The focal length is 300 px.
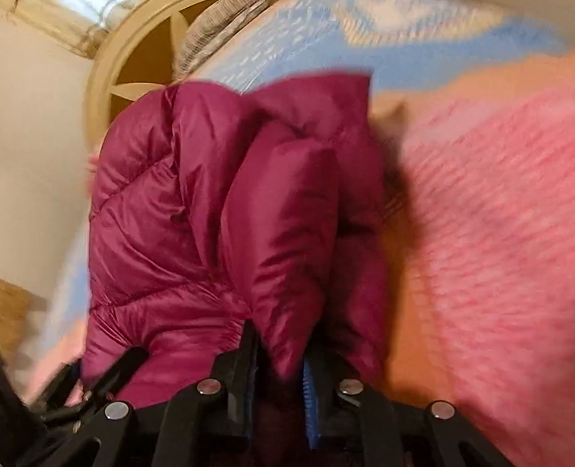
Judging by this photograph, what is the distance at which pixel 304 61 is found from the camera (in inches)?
13.35

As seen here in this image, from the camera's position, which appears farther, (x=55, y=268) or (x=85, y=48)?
(x=55, y=268)

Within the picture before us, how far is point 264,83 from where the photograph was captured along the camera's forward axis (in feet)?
1.270

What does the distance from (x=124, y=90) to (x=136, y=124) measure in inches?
69.48

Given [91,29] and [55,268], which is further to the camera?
[55,268]

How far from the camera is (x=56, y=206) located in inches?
73.06

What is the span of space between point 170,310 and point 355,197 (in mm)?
103

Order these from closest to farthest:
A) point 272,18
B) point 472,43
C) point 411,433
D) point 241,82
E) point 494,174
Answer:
point 411,433, point 494,174, point 472,43, point 241,82, point 272,18

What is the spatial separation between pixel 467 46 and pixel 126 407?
11.05 inches

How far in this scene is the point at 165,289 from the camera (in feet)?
0.476

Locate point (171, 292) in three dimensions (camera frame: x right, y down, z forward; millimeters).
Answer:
(-58, 29, 143)

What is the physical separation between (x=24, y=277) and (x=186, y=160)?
7.180 ft

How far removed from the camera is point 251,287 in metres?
0.104

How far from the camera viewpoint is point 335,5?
409 mm

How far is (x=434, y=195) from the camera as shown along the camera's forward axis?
121mm

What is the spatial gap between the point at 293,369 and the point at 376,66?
245mm

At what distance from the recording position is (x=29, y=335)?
1.355 meters

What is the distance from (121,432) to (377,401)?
0.063 m

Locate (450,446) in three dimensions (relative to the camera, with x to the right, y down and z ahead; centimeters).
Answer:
(3.8, 4.7, 4.9)

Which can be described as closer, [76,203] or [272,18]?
[272,18]

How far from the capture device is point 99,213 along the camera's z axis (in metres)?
0.166

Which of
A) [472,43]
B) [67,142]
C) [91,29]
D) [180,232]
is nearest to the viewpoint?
[180,232]

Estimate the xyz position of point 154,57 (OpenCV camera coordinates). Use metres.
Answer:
(-0.719, -0.987, 1.364)
